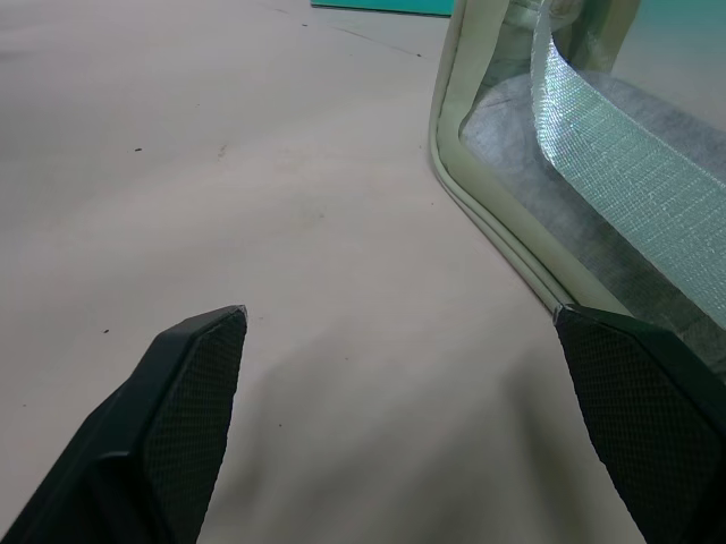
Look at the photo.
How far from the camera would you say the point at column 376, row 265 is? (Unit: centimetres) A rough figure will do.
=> About 17 cm.
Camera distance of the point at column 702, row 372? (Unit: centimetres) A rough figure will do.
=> About 7 cm.
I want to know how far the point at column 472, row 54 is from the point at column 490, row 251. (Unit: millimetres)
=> About 83 mm.
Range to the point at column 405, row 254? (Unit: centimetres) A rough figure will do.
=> About 18 cm.
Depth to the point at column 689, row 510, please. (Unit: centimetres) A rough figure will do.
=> About 6 cm.
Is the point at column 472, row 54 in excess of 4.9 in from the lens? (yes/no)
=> Yes.
